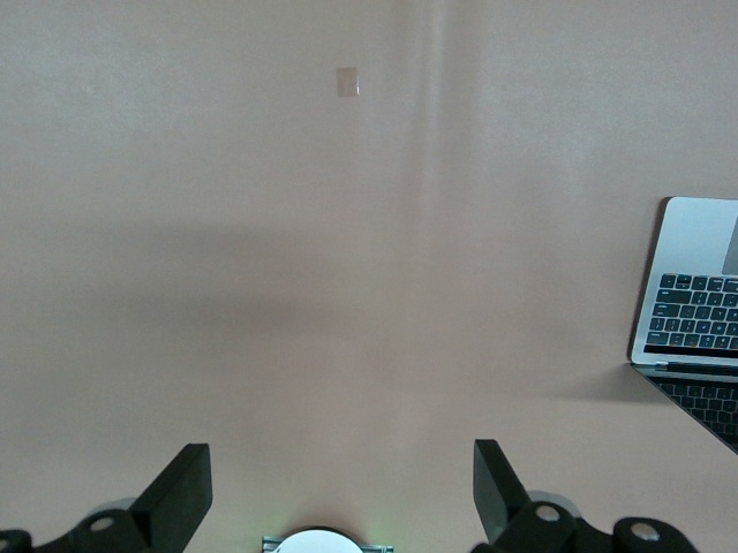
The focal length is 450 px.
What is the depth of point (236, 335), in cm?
57.4
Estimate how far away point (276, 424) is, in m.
0.61
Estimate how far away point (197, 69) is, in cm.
49.1
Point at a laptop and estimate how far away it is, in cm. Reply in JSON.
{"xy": [685, 334], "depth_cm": 55.4}
